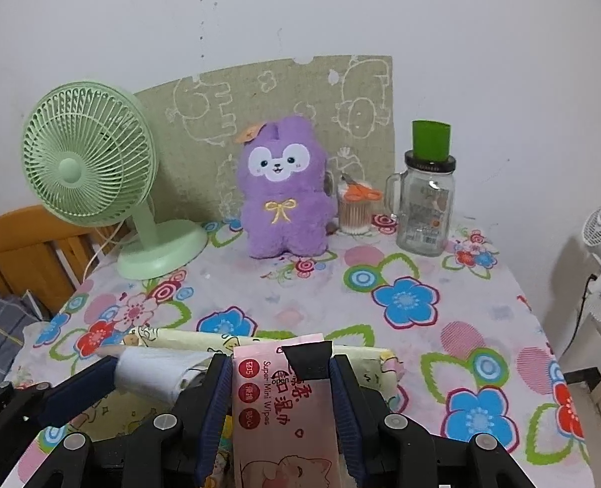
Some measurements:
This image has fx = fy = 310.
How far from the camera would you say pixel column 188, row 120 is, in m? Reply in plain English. About 0.49 meters from the camera.
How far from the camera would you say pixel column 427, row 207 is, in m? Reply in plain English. About 0.38 meters from the camera.
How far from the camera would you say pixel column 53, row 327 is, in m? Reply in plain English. About 0.35 meters from the camera.
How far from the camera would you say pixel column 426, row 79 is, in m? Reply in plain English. About 0.42 meters from the camera.
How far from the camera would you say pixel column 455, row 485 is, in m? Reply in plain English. About 0.06 meters from the camera.
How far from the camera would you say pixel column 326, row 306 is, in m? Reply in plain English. About 0.35 meters from the camera.
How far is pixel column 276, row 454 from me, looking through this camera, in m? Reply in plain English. I'd say 0.09 meters.
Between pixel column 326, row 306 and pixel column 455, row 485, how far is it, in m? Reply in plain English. Estimated: 0.29 meters.
